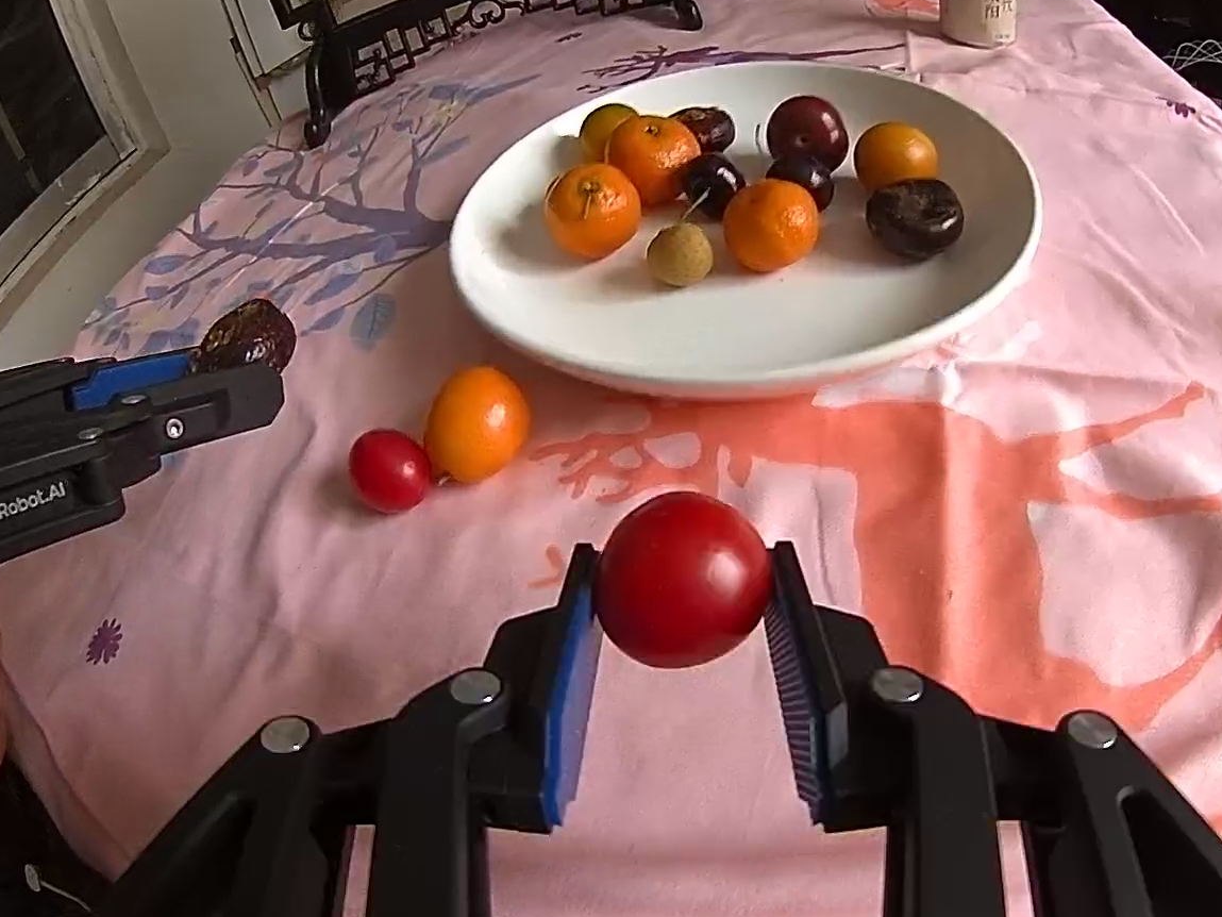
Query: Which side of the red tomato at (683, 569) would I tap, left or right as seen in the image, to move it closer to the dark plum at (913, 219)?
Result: Left
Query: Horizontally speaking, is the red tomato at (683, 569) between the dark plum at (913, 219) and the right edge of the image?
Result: No
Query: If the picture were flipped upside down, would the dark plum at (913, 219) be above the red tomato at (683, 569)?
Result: No
